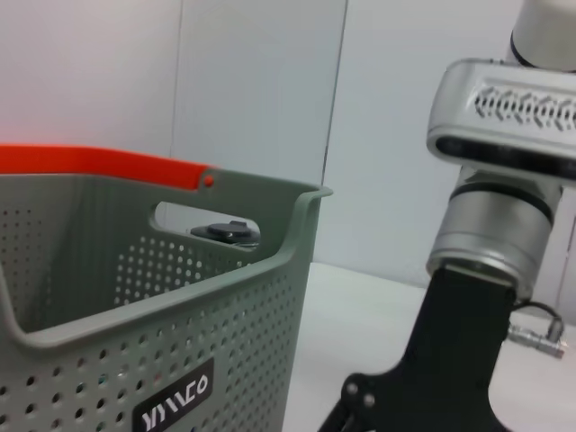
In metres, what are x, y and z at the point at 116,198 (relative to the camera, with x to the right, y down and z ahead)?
(-0.148, -0.019, 0.494)

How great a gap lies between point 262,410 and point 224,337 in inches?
3.59

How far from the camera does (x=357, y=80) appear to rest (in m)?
0.893

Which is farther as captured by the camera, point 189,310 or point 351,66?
point 351,66

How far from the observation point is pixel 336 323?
26.73 inches

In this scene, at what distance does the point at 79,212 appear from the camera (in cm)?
48.9

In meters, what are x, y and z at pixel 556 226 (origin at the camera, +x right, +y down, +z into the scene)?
(0.392, 0.010, 0.789)

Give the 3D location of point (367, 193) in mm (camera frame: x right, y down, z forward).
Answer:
(142, -43, 909)

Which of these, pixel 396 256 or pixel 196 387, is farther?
pixel 396 256

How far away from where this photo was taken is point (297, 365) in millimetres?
552

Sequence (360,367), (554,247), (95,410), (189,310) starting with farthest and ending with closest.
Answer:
(554,247)
(360,367)
(189,310)
(95,410)

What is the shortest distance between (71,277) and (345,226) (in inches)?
20.81

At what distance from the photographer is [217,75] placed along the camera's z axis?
0.646m

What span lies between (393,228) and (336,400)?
0.450m

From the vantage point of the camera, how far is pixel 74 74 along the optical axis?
1.572 ft

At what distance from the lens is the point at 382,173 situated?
0.894 metres

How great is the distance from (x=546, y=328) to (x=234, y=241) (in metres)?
0.468

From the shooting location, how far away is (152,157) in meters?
0.483

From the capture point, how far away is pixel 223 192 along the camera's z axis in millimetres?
456

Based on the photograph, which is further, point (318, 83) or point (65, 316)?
point (318, 83)

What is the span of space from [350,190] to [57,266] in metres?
0.542

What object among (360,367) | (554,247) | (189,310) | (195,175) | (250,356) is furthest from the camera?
(554,247)

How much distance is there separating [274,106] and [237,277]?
52.3 centimetres
